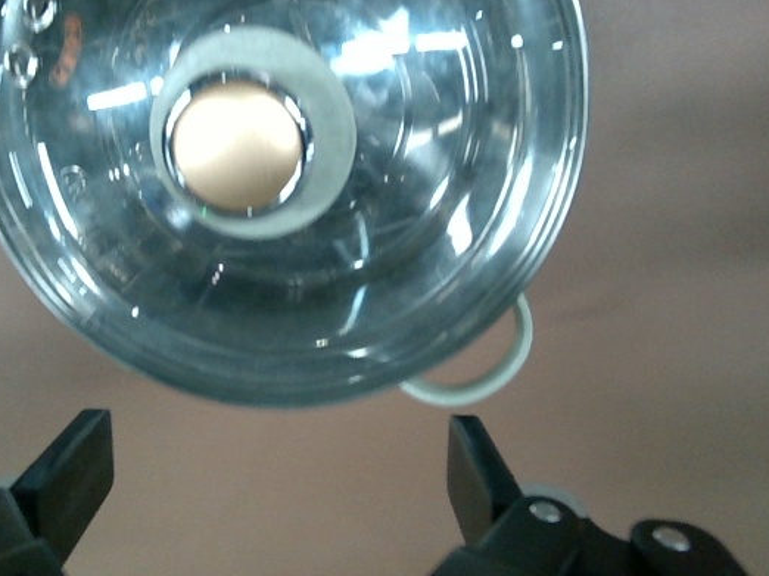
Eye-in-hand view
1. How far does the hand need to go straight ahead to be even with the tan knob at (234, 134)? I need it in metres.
0.007 m.
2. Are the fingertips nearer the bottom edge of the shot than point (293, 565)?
No.
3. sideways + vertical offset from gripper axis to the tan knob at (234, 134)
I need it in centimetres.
1.3 cm left; 8.9 cm up.
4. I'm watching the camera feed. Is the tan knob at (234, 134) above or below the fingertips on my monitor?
Above.
